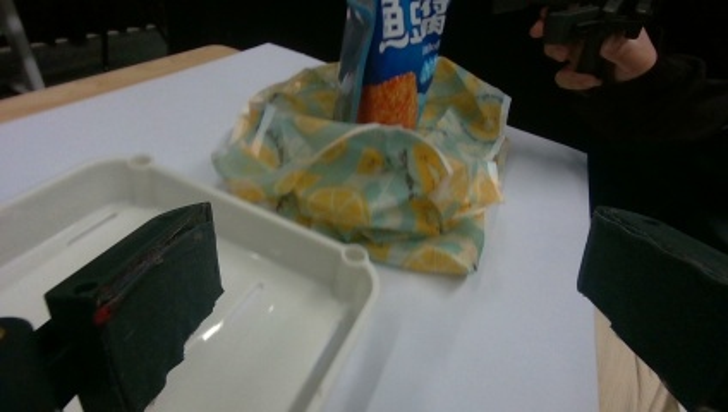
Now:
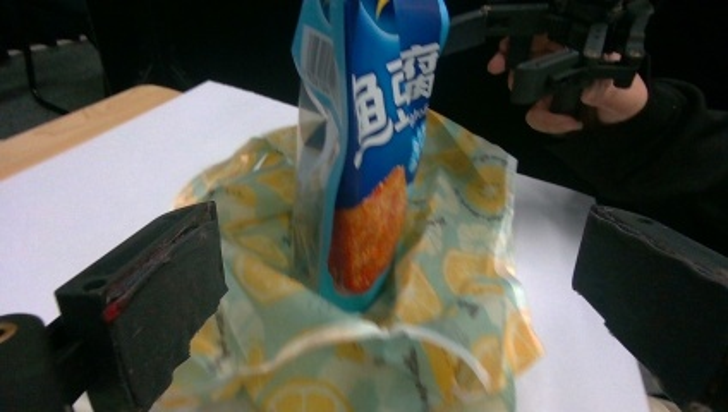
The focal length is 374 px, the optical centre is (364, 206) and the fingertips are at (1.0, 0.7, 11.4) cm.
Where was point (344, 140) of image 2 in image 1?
[371, 30]
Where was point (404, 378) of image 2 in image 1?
[398, 175]
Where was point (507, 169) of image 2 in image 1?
[502, 105]
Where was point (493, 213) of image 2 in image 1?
[489, 140]
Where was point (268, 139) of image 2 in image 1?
[317, 71]
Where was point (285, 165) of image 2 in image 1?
[329, 88]
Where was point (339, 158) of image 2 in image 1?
[366, 43]
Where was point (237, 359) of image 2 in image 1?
[292, 165]
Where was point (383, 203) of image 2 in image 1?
[398, 93]
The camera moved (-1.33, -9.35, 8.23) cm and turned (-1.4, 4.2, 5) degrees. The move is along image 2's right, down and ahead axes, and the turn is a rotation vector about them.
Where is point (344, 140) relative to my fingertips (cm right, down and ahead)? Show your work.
In image 1: (371, 30)
Lens distortion: small
Corrected for the turn = (371, 30) rotated by (1.4, -4.2, -5) degrees = (328, 19)
Disparity in y = 19 - 140 = -121 px
Pixels from centre = 19 - 206 = -187 px
Depth = (focal length * move down - pixels from centre * move ahead) / disparity = (374 * (-9.35) - (-187) * 8.23) / (-121) = (-3496.9 - (-1539.01)) / (-121) = -1957.89 / (-121) = 16.2 cm
Right of the camera = (x - centre x) * depth / focal length = (344 - 364) * 16.2 / 374 = -0.9 cm
Down from the camera = (y - centre y) * depth / focal length = (140 - 206) * 16.2 / 374 = -2.9 cm
From the fingertips = (right, down, depth) - fingertips = (-0.9, -2.9, 16.2) - (1.0, 0.7, 11.4) = (-1.9, -3.6, 4.8) cm
Between the fingers? no
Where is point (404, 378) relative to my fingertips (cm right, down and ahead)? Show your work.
In image 1: (398, 175)
Lens distortion: small
Corrected for the turn = (398, 175) rotated by (1.4, -4.2, -5) degrees = (367, 164)
Disparity in y = 164 - 378 = -214 px
Pixels from centre = 164 - 206 = -42 px
Depth = (focal length * move down - pixels from centre * move ahead) / disparity = (374 * (-9.35) - (-42) * 8.23) / (-214) = (-3496.9 - (-345.66)) / (-214) = -3151.24 / (-214) = 14.7 cm
Right of the camera = (x - centre x) * depth / focal length = (404 - 364) * 14.7 / 374 = 1.6 cm
Down from the camera = (y - centre y) * depth / focal length = (378 - 206) * 14.7 / 374 = 6.8 cm
From the fingertips = (right, down, depth) - fingertips = (1.6, 6.8, 14.7) - (1.0, 0.7, 11.4) = (0.6, 6.1, 3.3) cm
Between the fingers? no
